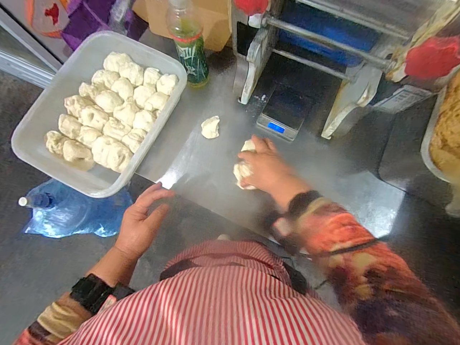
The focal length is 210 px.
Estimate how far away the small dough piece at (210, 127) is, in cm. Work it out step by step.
Endpoints: (210, 117), (210, 139)
Real span ~ 5.4 cm
Span in pixels = 139 - 117 = 22 px
Distance from the camera = focal length * real span / span in pixels = 210 * 5.4 / 22 = 51.5 cm
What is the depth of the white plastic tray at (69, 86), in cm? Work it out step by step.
Endpoints: (142, 43), (57, 180)
Real span ~ 38.0 cm
Span in pixels = sqrt((142 - 57)**2 + (180 - 43)**2) = 161 px
Distance from the camera = focal length * real span / span in pixels = 210 * 38.0 / 161 = 49.6 cm
